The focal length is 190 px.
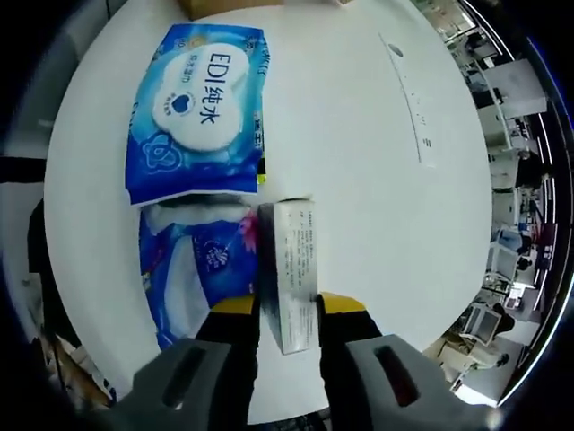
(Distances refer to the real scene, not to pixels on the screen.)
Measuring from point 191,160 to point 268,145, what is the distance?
0.251 ft

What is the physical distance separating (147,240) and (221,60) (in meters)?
0.155

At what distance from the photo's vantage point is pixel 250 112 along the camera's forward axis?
126mm

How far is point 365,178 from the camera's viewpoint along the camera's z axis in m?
0.197

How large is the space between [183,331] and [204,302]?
32 mm

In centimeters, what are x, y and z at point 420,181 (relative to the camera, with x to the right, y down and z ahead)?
(19.6, -4.5, 22.7)

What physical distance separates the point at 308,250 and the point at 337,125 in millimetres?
145

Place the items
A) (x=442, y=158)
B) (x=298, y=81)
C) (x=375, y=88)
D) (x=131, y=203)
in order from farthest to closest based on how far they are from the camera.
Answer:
(x=442, y=158)
(x=375, y=88)
(x=298, y=81)
(x=131, y=203)

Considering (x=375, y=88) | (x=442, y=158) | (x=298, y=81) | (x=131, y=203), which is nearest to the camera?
(x=131, y=203)

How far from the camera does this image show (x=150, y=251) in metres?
0.105

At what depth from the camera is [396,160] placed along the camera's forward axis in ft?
0.695

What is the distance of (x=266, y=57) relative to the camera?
0.409 ft

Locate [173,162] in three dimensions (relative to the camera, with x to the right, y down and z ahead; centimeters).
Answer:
(-7.8, -3.4, 10.9)

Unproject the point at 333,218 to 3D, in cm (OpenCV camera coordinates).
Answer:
(4.6, 0.6, 18.7)

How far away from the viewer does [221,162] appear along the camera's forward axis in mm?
122

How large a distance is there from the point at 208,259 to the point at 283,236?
0.158ft

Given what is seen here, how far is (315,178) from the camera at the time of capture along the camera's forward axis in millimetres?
181

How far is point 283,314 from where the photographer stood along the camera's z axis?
0.110m

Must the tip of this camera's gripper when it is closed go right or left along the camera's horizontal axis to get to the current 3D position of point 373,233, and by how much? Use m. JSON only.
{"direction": "right", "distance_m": 0.088}

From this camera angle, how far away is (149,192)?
103mm

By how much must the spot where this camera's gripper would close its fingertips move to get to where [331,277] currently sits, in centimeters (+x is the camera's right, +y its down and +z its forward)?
(3.5, 1.4, 6.2)

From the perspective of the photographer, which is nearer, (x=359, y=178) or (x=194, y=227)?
(x=194, y=227)

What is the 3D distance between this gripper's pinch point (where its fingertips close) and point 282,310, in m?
0.024

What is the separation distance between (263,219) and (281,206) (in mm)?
23

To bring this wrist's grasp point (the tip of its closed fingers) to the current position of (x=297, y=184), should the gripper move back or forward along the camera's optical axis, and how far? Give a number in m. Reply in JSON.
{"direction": "forward", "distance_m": 0.048}

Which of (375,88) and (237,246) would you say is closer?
(237,246)
